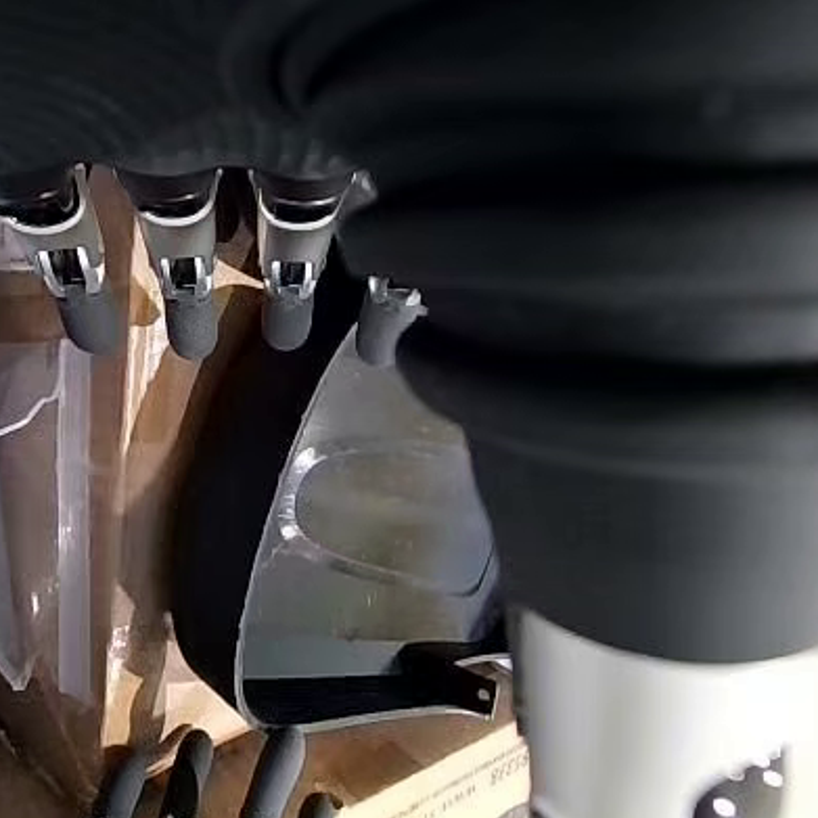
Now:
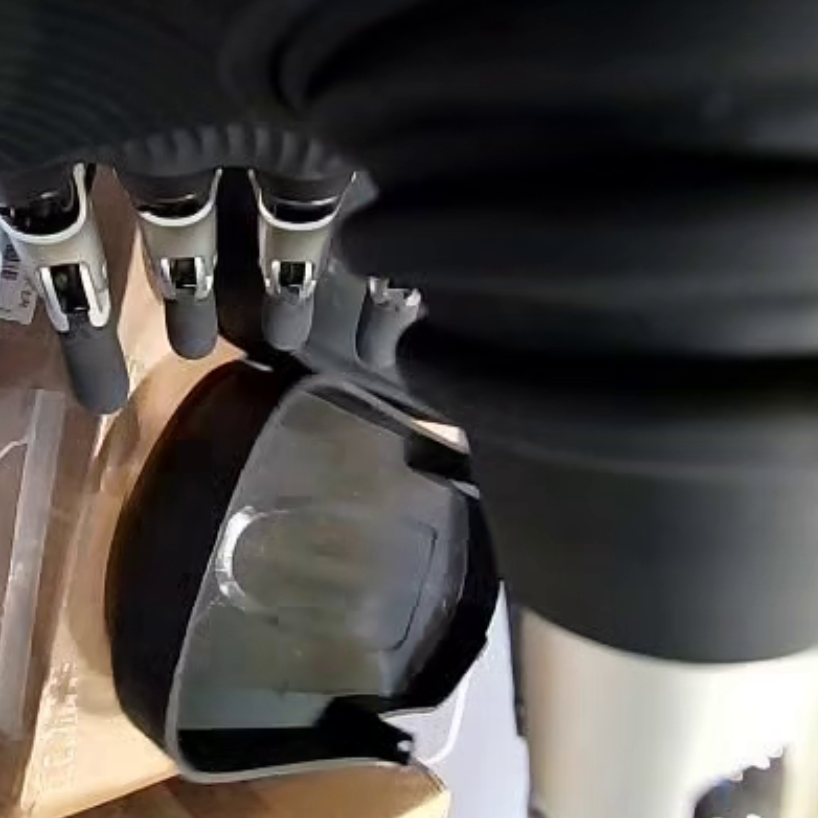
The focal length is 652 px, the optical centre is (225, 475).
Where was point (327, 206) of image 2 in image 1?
on the gripper
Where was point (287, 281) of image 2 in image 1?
on the gripper
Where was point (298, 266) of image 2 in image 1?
on the gripper
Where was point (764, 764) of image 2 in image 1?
on the gripper
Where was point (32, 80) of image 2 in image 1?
on the gripper
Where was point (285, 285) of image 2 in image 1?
on the gripper
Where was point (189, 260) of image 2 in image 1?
on the gripper
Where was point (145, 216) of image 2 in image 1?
on the gripper
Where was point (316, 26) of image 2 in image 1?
on the gripper
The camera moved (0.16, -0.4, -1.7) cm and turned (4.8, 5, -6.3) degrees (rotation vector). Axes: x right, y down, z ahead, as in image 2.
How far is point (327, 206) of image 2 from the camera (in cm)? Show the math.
In image 1: it moves with the camera, so can't triangulate
Depth by eye ≈ 13.2 cm
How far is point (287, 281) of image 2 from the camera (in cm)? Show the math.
In image 1: it moves with the camera, so can't triangulate
Depth by eye ≈ 15.5 cm
